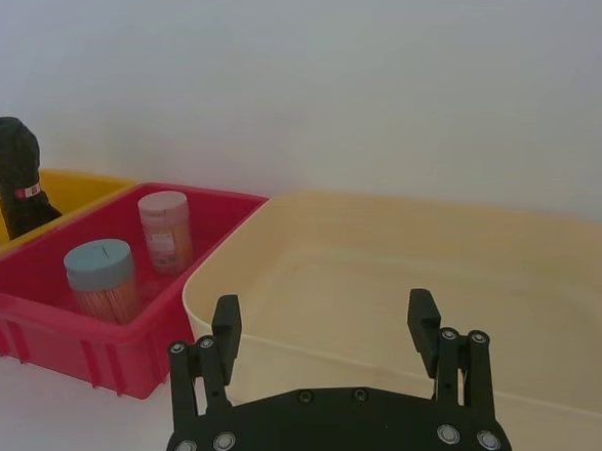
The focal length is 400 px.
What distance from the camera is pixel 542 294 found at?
1.307ft

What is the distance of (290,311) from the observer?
0.392 metres

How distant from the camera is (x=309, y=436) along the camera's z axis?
4.04 inches

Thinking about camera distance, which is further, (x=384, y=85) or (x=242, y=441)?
(x=384, y=85)

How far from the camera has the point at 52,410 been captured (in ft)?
0.979

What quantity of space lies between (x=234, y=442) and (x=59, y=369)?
28.5 centimetres

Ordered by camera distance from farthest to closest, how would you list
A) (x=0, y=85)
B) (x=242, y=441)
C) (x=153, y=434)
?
(x=0, y=85) → (x=153, y=434) → (x=242, y=441)

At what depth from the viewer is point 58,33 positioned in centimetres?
47.2

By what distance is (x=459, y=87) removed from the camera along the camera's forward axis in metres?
0.377

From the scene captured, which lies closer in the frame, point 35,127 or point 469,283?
point 469,283

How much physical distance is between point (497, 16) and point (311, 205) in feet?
0.842

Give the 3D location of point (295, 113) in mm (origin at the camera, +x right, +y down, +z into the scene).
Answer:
(-6, -123, 437)

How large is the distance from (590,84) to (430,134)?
14.1 centimetres

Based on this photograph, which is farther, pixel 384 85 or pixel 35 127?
pixel 35 127

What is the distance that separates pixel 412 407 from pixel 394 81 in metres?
0.347

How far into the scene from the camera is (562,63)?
34.2 cm

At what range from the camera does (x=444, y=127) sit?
0.398 meters

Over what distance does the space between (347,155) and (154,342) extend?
271mm

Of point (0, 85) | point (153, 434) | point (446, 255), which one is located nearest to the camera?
point (153, 434)

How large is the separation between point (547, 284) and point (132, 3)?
20.82 inches

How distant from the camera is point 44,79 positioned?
50.8 centimetres

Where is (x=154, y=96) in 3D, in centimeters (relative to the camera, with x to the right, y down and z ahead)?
(-17.4, -15.3, 47.7)

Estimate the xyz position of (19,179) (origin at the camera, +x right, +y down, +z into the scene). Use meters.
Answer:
(-0.290, -0.047, 0.416)
